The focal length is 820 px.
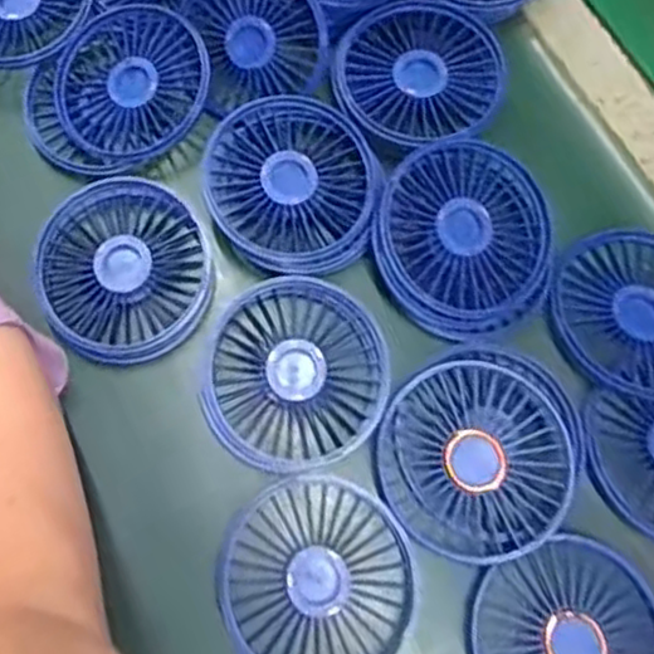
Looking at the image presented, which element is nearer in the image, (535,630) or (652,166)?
(535,630)

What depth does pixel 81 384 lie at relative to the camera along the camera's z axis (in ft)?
1.43

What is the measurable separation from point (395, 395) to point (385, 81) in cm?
16.4

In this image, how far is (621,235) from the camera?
446 millimetres

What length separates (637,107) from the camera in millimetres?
464

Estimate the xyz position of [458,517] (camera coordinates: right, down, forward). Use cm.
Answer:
(5.8, 8.2, 41.5)

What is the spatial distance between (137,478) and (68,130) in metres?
0.19

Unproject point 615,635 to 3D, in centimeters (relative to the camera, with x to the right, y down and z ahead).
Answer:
(12.5, 12.9, 41.5)

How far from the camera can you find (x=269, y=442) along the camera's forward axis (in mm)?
426

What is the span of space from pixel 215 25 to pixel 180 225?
0.12 metres

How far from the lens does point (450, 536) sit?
0.41m

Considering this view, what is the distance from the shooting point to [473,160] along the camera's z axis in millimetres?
421

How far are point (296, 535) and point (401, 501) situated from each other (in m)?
0.05

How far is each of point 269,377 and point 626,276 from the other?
0.19 meters

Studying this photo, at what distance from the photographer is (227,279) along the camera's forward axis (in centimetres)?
44.1

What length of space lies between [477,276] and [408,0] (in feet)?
0.51

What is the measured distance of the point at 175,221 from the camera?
42.4 cm

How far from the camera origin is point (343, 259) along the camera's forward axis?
421mm

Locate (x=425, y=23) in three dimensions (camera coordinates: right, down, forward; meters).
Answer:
(0.055, -0.170, 0.441)
